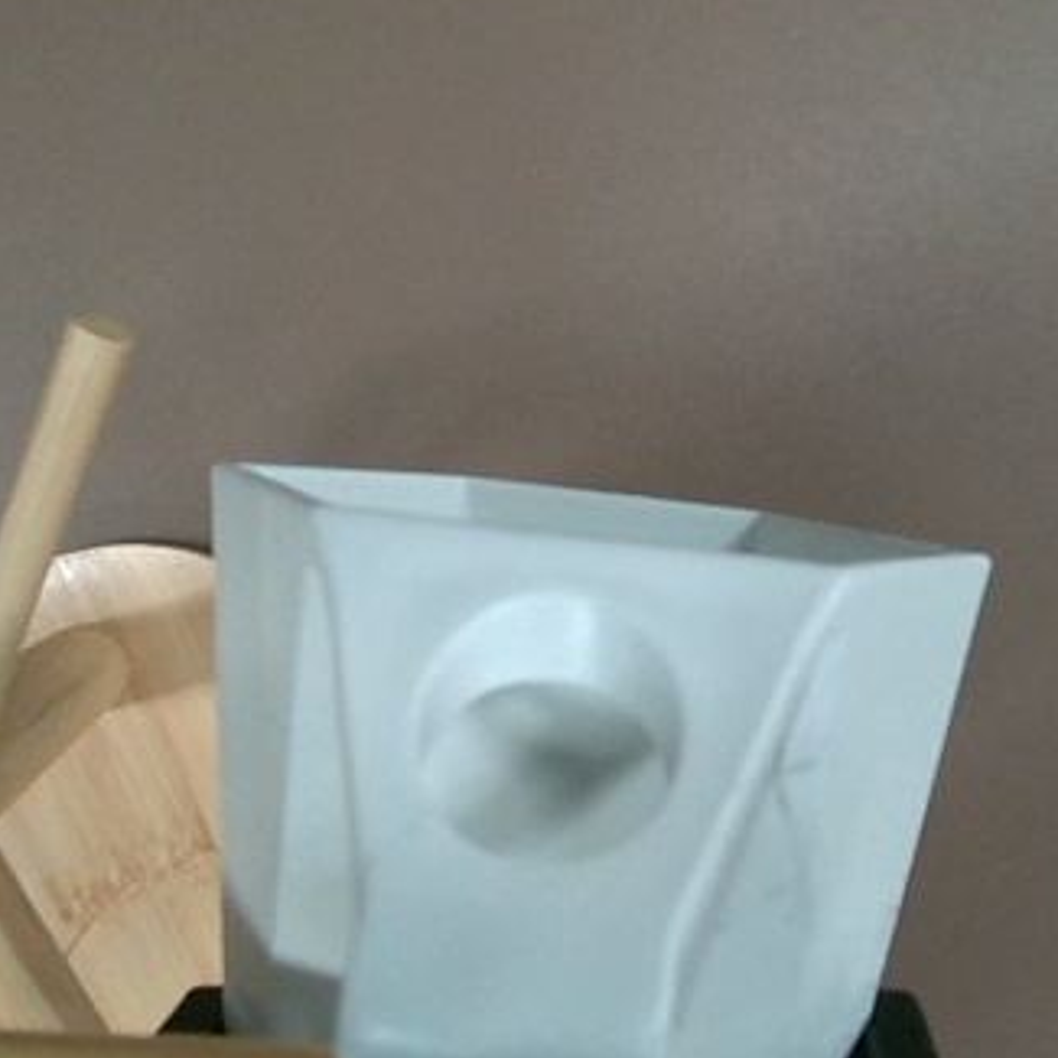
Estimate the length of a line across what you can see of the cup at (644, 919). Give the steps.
Physical size ≈ 6.8 cm
Endpoints: (229, 919), (896, 919)
Size in pixels = 896 - 229 = 667 px
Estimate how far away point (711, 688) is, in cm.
10.8
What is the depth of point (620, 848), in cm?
10.8
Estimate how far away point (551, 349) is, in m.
0.376
